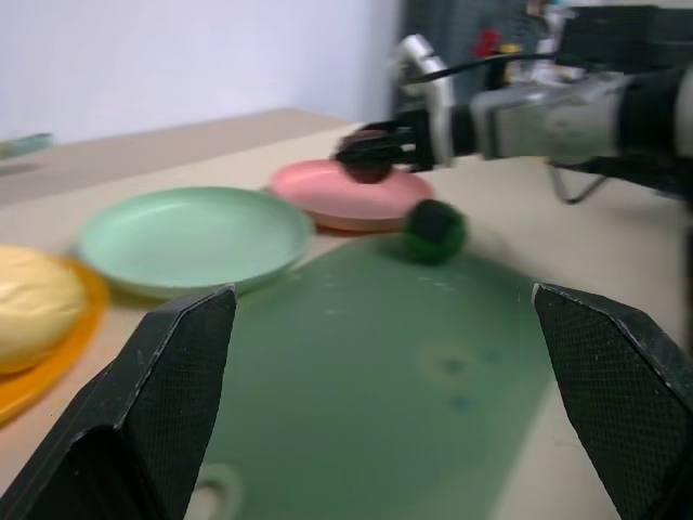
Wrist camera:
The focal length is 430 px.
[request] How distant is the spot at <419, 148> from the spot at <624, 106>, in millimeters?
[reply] They're about 159 millimeters apart.
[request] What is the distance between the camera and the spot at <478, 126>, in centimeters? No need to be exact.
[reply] Approximately 36 centimeters.
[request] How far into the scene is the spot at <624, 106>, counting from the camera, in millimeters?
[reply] Depth: 297 millimeters.
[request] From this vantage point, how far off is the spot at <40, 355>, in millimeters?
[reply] Estimated at 237 millimeters.
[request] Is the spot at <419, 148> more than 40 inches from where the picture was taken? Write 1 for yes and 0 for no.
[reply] 0
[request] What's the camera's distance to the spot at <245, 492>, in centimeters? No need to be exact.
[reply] The depth is 19 centimeters.
